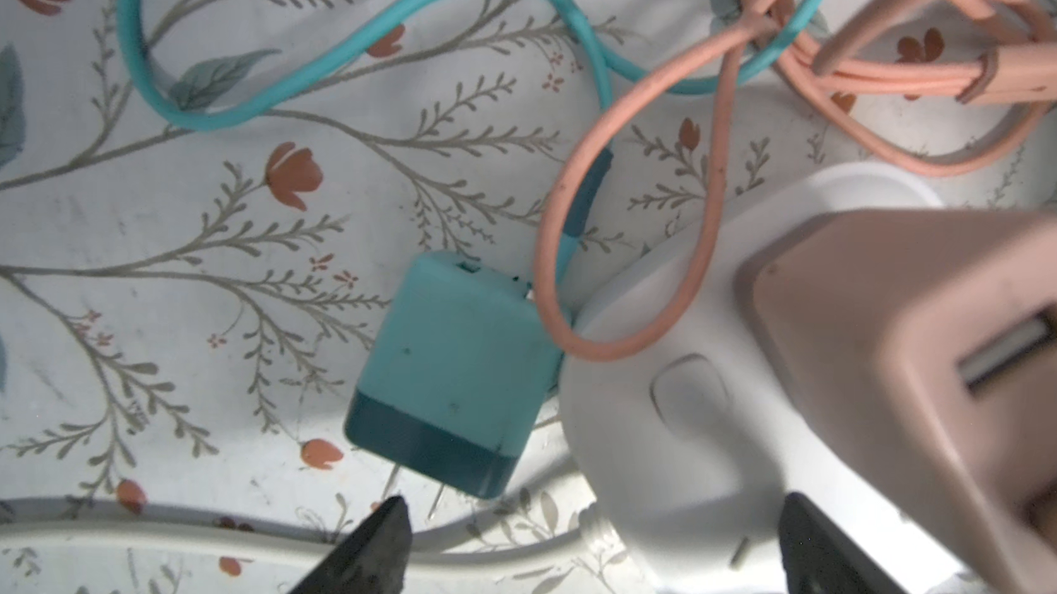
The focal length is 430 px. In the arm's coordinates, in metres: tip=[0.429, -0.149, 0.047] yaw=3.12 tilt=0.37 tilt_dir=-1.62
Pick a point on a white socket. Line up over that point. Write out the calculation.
White socket: at (641, 456)
Going straight down, the gripper lands at: (588, 509)
Error right in the picture ~ 0.012 m
Error up in the picture ~ 0.012 m
Picture right, in the arm's axes = (cos(yaw), sin(yaw)) = (cos(3.12), sin(3.12)) = (-1.000, 0.022)
Picture up, in the arm's axes = (-sin(yaw), cos(yaw)) = (-0.022, -1.000)
Move = error right * picture right + error up * picture up = 0.012 * (-1.000, 0.022) + 0.012 * (-0.022, -1.000) = (-0.012, -0.012) m
Goal = tip + move = (0.429, -0.149) + (-0.012, -0.012) = (0.417, -0.161) m
Distance to move = sqrt((-0.012)**2 + (-0.012)**2) = 0.017 m
Already lined up (within 0.02 m)? 0.017 < 0.02, so yes
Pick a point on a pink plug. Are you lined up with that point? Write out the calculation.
Pink plug: at (936, 390)
Going straight down, the gripper lands at: (588, 509)
Error right in the picture ~ 0.037 m
Error up in the picture ~ 0.043 m
Picture right, in the arm's axes = (cos(yaw), sin(yaw)) = (cos(3.12), sin(3.12)) = (-1.000, 0.022)
Picture up, in the arm's axes = (-sin(yaw), cos(yaw)) = (-0.022, -1.000)
Move = error right * picture right + error up * picture up = 0.037 * (-1.000, 0.022) + 0.043 * (-0.022, -1.000) = (-0.038, -0.042) m
Goal = tip + move = (0.429, -0.149) + (-0.038, -0.042) = (0.391, -0.191) m
Distance to move = sqrt((-0.038)**2 + (-0.042)**2) = 0.057 m
Lined up (within 0.02 m)? 0.057 >= 0.02, so no
